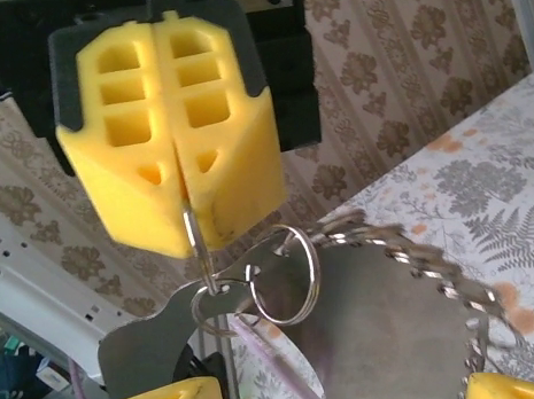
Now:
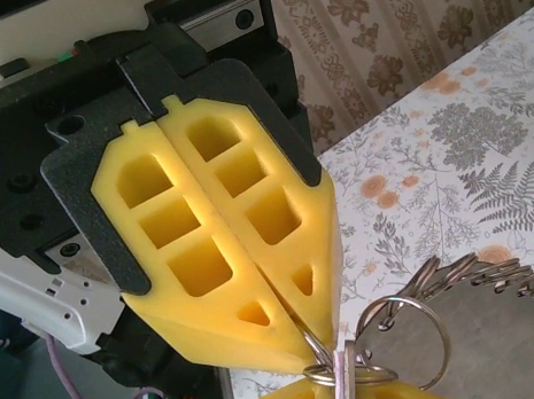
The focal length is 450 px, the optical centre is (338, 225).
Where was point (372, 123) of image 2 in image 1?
[382, 180]
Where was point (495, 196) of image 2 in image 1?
[499, 238]
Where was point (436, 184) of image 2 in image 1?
[443, 230]
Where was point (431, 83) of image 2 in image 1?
[435, 143]
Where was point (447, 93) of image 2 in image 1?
[450, 152]
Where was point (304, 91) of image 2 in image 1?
[319, 152]
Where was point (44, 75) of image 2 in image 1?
moved
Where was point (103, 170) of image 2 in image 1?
moved
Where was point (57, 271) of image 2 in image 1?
moved
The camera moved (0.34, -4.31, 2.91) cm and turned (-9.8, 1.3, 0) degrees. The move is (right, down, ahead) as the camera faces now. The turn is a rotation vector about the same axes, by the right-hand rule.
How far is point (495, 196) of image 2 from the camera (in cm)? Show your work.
Same point in image 1: (499, 238)
Lens distortion: small
Without the rotation = (499, 238) rotated by (9.8, -1.3, 0) degrees = (489, 161)
Parallax in y = 161 - 196 = -35 px
Pixels from centre = 161 - 225 = -64 px
Depth = (focal length · move down - pixels from centre · move ahead) / parallax = (450 · (-4.31) - (-64) · 2.91) / (-35) = (-1939.5 - (-186.24)) / (-35) = -1753.26 / (-35) = 50.1 cm
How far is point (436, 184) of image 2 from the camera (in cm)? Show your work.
Same point in image 1: (443, 230)
Lens distortion: small
Without the rotation = (443, 230) rotated by (9.8, -1.3, 0) degrees = (434, 153)
Parallax in y = 153 - 184 = -31 px
Pixels from centre = 153 - 225 = -72 px
Depth = (focal length · move down - pixels from centre · move ahead) / parallax = (450 · (-4.31) - (-72) · 2.91) / (-31) = (-1939.5 - (-209.52)) / (-31) = -1729.98 / (-31) = 55.8 cm
